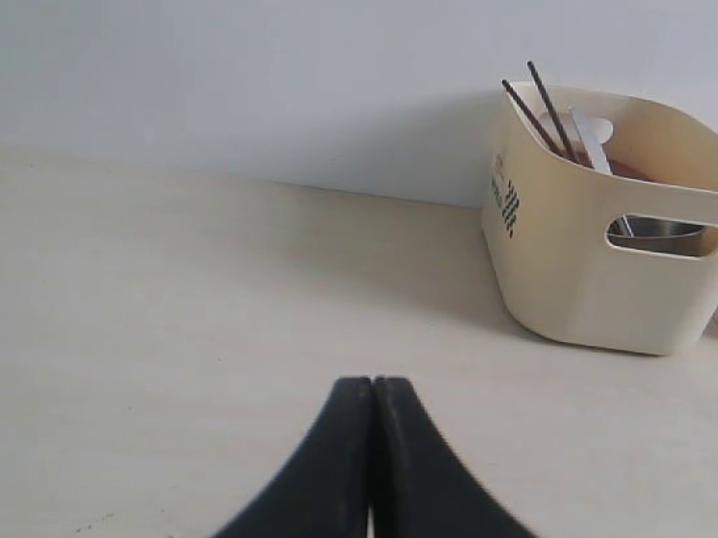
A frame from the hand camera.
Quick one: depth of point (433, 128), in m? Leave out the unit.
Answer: 0.655
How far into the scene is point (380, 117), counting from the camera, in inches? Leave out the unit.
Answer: 25.6
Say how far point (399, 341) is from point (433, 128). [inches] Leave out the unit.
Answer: 10.6
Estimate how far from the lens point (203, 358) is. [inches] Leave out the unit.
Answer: 17.1
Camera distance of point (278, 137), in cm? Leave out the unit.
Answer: 66.4
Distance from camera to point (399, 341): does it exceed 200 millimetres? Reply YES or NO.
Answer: YES.
